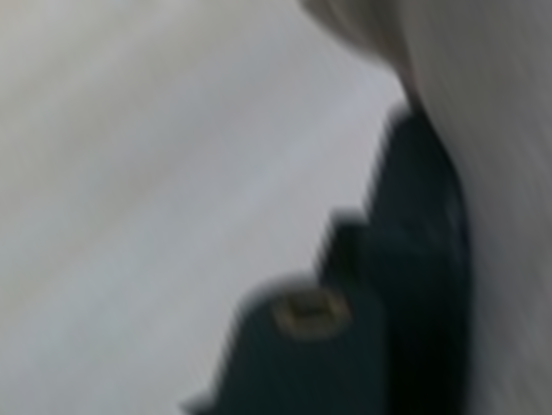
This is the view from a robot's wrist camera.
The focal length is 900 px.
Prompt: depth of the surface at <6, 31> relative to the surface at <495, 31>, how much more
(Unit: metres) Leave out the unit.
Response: 0.241

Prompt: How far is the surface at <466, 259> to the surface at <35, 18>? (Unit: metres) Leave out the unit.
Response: 0.266

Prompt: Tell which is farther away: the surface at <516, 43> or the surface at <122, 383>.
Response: surface at <122, 383>

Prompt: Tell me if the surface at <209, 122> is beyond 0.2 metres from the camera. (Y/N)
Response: Y.

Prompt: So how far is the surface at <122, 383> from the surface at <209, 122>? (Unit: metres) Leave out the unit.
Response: 0.082

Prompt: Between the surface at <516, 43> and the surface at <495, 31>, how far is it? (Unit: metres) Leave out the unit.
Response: 0.003

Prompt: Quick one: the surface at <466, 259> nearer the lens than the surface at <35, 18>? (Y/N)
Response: Y.

